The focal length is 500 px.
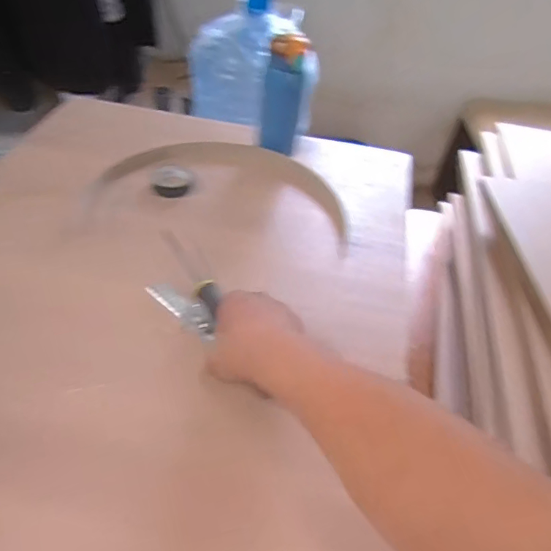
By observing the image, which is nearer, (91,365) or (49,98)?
(91,365)

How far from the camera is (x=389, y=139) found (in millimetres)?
2038

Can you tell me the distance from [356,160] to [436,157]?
56.36 inches

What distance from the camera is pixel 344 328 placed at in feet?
1.89

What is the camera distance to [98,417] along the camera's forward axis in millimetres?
476

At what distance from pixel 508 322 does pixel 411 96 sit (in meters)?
1.42

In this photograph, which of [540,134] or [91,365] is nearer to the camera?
[91,365]

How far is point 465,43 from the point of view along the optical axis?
1764 millimetres

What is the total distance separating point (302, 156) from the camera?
0.77 metres

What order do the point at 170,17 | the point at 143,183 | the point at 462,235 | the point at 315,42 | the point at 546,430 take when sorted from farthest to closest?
the point at 315,42 > the point at 170,17 > the point at 462,235 > the point at 143,183 > the point at 546,430

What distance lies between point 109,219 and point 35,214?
85 millimetres

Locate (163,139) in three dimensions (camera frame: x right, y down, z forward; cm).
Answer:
(-17.3, -21.0, 77.3)

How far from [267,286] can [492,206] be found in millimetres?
465

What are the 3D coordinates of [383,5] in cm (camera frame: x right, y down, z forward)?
(36.2, -90.8, 168.6)

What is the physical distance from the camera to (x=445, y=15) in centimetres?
169.6

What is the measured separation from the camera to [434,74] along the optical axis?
6.087 feet

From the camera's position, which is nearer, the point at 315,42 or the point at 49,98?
the point at 49,98

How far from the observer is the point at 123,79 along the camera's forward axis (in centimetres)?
119.6

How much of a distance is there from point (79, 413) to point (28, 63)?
918mm

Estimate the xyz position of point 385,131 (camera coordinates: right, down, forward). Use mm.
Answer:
(442, -577, 2016)

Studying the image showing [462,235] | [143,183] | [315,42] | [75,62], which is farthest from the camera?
[315,42]

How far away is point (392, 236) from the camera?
66.3 cm

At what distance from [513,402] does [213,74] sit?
815 mm
